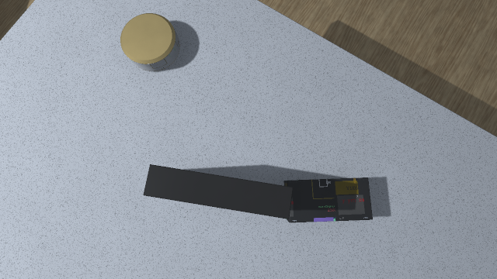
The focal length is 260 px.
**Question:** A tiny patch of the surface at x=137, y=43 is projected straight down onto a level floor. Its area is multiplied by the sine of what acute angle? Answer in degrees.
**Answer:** 90

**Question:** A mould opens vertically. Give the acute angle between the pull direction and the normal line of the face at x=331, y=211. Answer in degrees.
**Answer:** 0

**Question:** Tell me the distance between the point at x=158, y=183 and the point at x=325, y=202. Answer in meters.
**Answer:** 0.219

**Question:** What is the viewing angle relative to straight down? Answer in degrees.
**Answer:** 9

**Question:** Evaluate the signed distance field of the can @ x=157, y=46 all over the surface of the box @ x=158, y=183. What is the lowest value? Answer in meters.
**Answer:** 0.164

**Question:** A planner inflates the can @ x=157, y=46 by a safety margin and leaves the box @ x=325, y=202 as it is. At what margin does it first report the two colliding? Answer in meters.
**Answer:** 0.259

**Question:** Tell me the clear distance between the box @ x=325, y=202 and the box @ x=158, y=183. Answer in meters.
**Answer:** 0.006

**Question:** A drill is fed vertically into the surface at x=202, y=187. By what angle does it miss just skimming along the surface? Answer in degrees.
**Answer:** 90

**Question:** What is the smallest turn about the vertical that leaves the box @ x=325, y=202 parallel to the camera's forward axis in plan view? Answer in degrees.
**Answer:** 89

